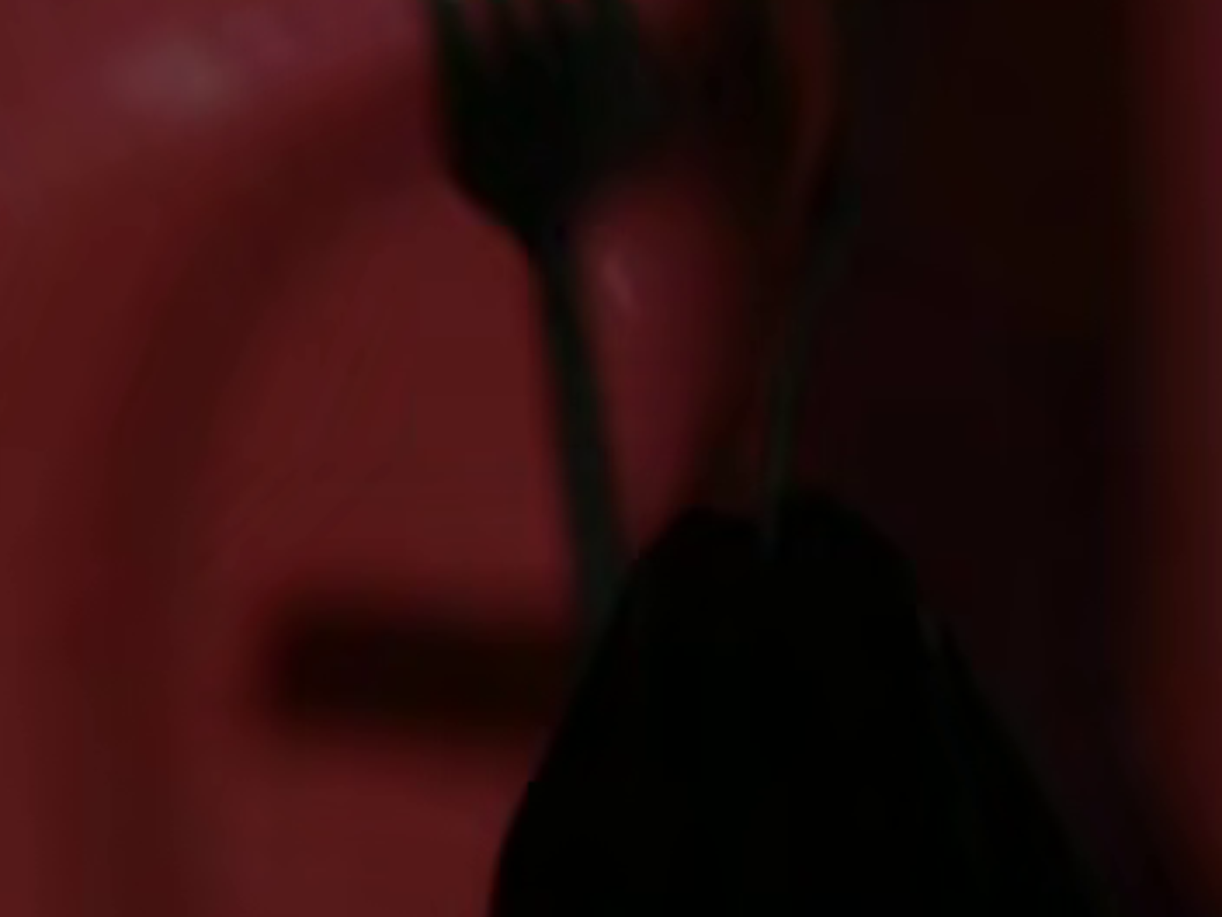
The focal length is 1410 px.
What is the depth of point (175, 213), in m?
0.156
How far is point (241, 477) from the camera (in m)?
0.149
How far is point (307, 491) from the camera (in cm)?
14.8
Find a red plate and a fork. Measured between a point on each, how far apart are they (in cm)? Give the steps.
Red plate: pixel (32, 359), depth ≈ 15.2 cm
Fork: pixel (536, 26), depth ≈ 15.4 cm
Offset across the image ≈ 6.5 cm
Depth offset = 15.4 - 15.2 = 0.2 cm
Distance = sqrt(offset across the image^2 + depth offset^2) = sqrt(6.5^2 + 0.2^2) = 6.5 cm
